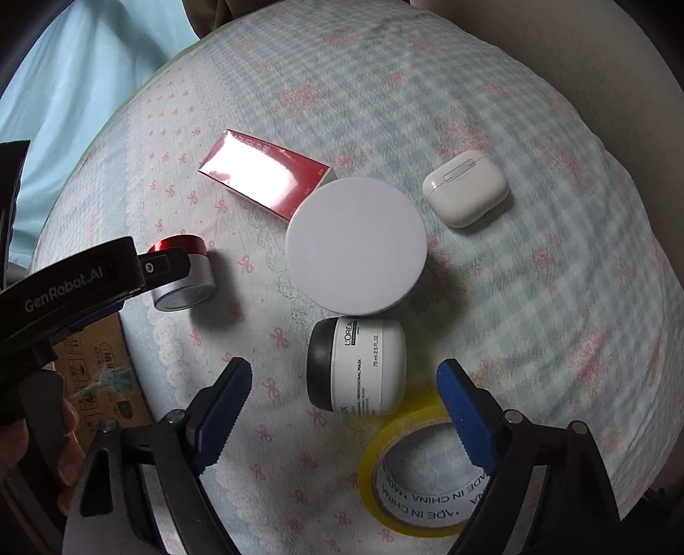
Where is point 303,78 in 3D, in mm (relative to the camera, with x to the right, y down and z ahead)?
(-39, -217, 200)

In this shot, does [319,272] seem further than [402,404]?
No

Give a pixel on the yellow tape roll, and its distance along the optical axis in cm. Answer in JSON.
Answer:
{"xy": [411, 474], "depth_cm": 14.4}

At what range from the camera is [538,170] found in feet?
0.48

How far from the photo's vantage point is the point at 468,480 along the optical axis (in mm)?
133

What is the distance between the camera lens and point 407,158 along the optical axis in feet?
0.56

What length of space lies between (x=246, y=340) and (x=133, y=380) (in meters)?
0.16

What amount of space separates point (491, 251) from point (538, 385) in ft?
0.32

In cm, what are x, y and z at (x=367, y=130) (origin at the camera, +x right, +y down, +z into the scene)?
(2.0, -12.7, 17.8)

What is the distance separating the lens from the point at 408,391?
15.5 centimetres

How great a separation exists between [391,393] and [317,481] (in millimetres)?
109

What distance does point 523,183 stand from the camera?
0.15m

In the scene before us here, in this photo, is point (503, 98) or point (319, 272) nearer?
point (319, 272)

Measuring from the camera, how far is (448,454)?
0.461ft

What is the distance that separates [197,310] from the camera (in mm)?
194

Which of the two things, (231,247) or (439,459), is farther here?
(231,247)

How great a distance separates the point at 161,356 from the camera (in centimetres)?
19.9

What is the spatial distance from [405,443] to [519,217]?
17.4 centimetres
